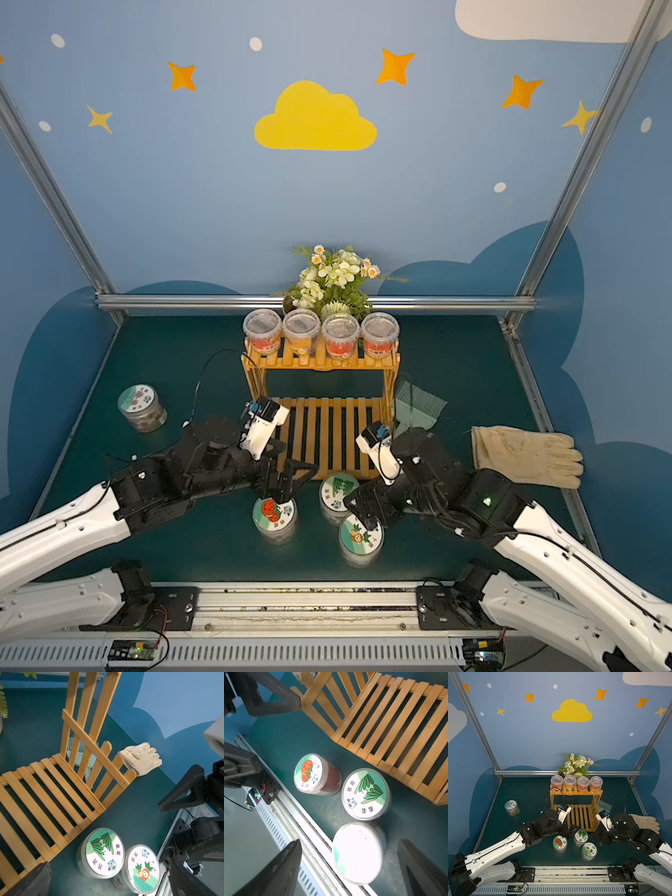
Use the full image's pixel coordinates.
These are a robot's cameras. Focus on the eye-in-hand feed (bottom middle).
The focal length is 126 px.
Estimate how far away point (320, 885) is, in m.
0.29
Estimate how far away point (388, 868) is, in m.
0.25
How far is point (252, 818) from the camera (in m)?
0.44
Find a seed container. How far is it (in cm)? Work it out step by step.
Position in the image: (357, 858)
Edges: (332, 851), (383, 856)
Apparent span = sqrt((383 - 332)^2 + (856 - 851)^2) = 51 px
Physical span: about 8.2 cm
Distance = focal length * physical span / apparent span = 126 * 8.2 / 51 = 20.3 cm
